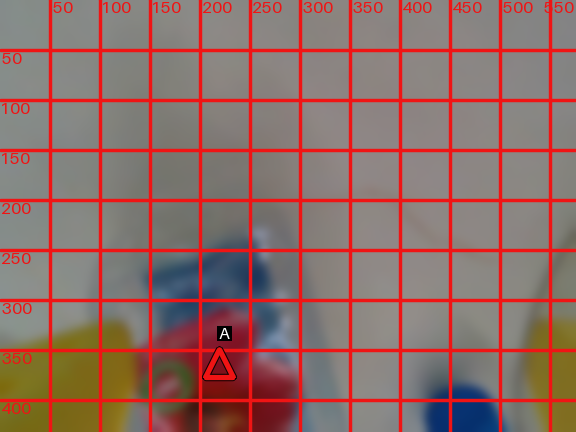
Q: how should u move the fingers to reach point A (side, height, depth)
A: 2.8 cm to the left; 2.9 cm down; 2.1 cm forward
